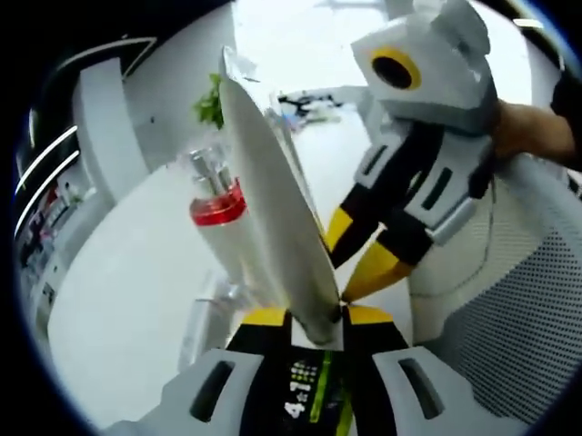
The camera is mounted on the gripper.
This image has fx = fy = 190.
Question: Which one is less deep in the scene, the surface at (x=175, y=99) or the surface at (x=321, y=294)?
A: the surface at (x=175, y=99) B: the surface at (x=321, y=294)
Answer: B: the surface at (x=321, y=294)

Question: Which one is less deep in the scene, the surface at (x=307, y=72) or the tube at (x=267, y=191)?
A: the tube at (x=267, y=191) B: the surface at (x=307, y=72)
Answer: A: the tube at (x=267, y=191)

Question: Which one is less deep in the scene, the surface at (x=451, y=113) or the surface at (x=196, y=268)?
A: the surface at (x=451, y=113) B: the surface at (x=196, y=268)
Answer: A: the surface at (x=451, y=113)

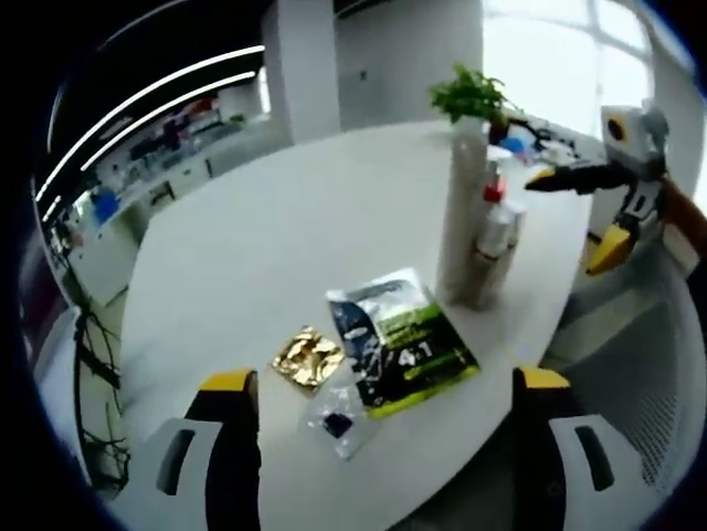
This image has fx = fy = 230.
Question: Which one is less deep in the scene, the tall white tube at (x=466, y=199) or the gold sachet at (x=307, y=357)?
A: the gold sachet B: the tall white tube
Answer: B: the tall white tube

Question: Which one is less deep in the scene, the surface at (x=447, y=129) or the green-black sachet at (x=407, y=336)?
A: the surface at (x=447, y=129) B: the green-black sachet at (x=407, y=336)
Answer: B: the green-black sachet at (x=407, y=336)

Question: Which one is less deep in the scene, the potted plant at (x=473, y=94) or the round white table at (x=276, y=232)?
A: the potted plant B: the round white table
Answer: B: the round white table

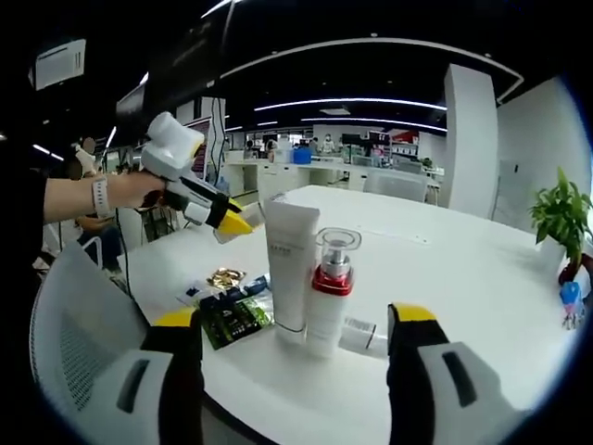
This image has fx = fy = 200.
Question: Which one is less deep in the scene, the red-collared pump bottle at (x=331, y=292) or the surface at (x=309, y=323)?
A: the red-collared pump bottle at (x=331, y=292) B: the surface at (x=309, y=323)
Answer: A: the red-collared pump bottle at (x=331, y=292)

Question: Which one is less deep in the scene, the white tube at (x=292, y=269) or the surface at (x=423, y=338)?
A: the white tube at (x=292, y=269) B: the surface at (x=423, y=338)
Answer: B: the surface at (x=423, y=338)

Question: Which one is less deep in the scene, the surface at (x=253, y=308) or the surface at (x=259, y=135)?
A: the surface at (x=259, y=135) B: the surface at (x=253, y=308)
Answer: B: the surface at (x=253, y=308)

